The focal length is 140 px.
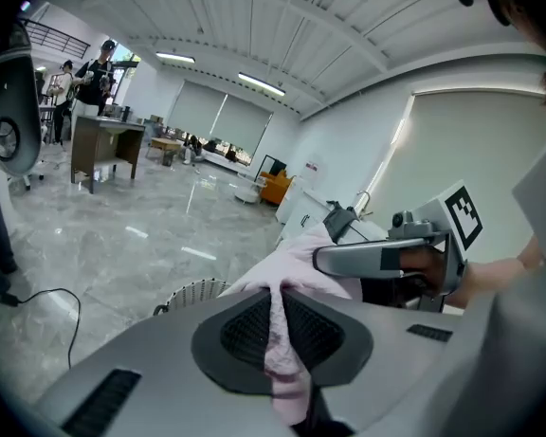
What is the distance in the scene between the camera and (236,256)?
125.8 centimetres

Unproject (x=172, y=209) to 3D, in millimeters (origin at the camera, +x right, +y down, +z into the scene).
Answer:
(-1121, -104, 1408)

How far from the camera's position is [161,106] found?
299.8 centimetres

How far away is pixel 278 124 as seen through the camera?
3.626 metres

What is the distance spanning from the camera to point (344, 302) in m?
0.071

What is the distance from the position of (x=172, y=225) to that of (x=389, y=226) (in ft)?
6.613

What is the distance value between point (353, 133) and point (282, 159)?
2490mm

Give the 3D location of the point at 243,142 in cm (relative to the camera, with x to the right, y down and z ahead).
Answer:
(-84.8, -213.8, 371.8)

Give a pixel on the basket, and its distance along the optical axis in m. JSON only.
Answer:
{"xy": [191, 293], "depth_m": 0.449}

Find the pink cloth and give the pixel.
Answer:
(282, 354)

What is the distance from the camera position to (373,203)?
1331 millimetres

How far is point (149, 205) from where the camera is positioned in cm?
125.9

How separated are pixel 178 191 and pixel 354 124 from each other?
2820 mm

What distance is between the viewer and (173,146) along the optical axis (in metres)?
2.784

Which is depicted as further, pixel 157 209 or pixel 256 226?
pixel 256 226

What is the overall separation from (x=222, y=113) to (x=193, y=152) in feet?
4.445

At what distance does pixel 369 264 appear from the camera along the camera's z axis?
0.099m

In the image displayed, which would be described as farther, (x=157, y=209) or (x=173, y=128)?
(x=173, y=128)

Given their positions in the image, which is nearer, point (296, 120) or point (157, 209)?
point (157, 209)
